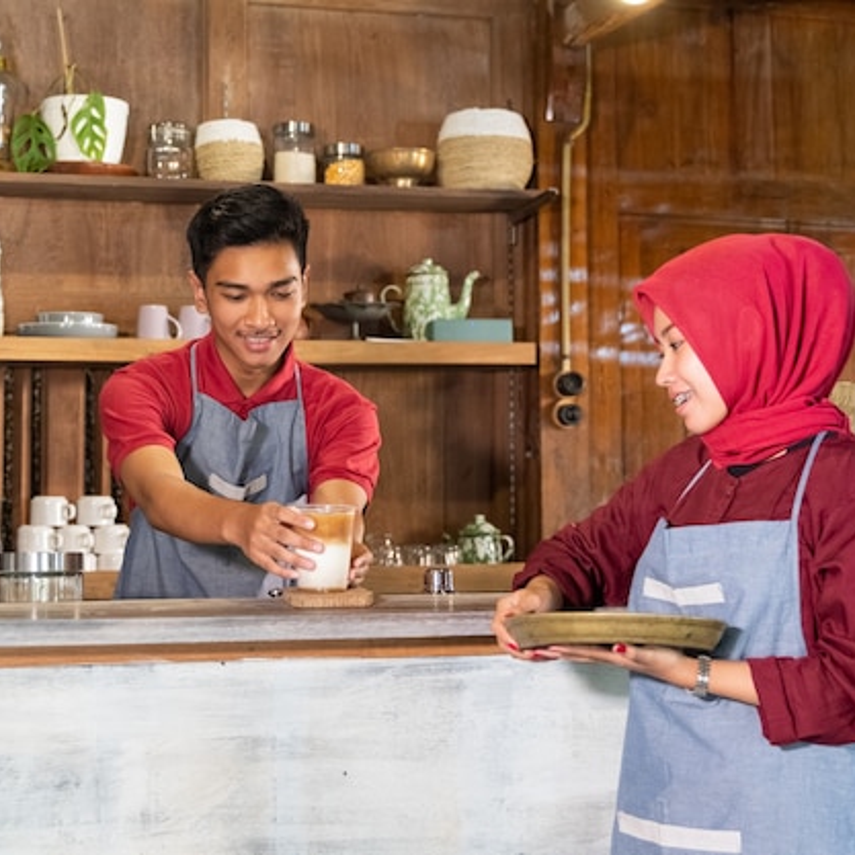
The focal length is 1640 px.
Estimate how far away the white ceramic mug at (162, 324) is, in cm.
478.9
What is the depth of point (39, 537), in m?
4.660
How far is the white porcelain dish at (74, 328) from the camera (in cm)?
470.3
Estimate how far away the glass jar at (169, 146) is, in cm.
485.2
